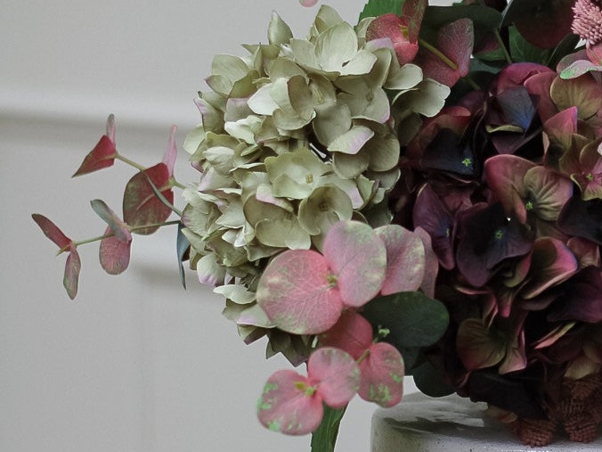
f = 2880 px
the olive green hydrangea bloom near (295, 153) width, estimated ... 12.0 centimetres
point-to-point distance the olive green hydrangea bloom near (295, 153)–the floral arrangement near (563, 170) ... 10.8 centimetres
